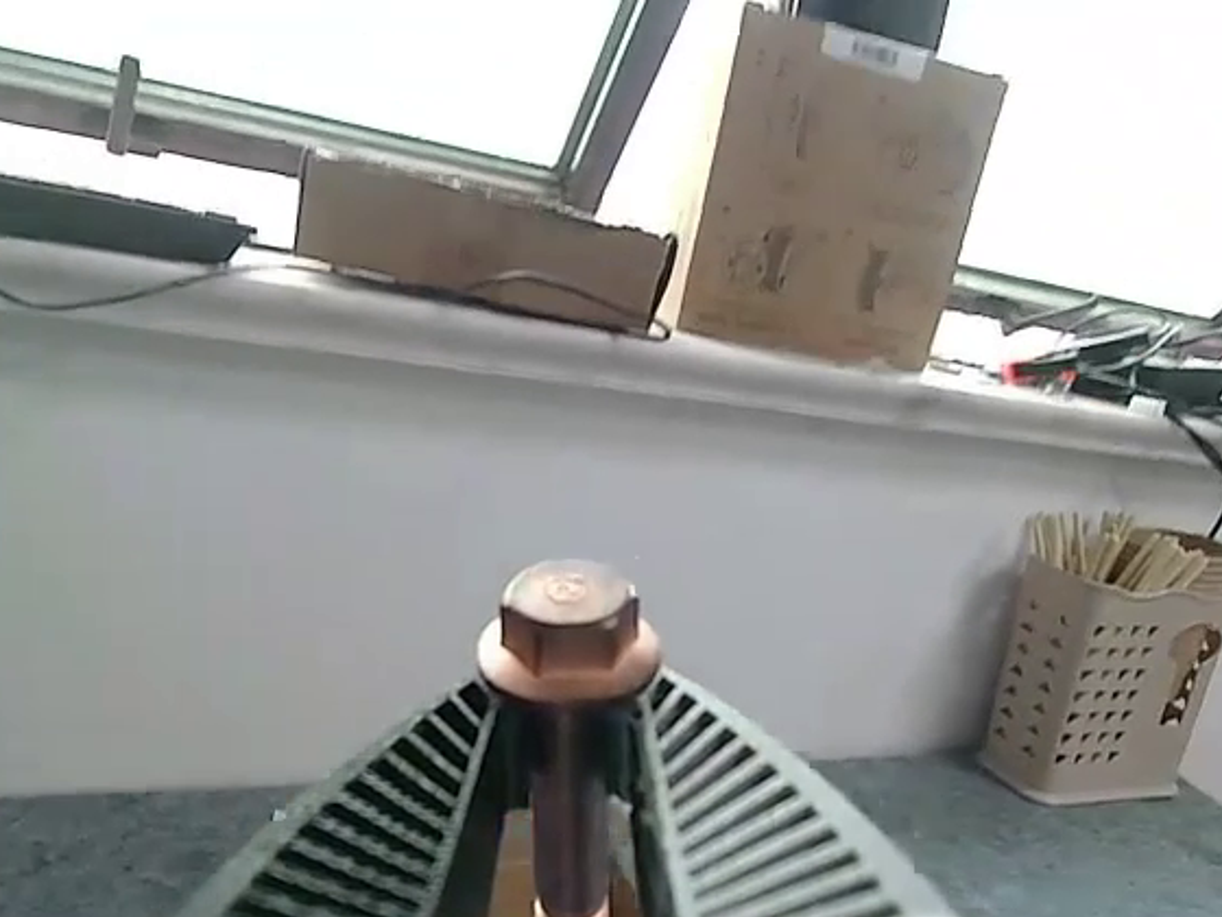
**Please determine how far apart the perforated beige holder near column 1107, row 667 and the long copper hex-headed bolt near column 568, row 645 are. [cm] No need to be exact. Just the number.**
67

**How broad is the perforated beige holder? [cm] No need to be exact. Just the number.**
15

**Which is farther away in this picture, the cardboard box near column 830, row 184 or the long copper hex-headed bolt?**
cardboard box

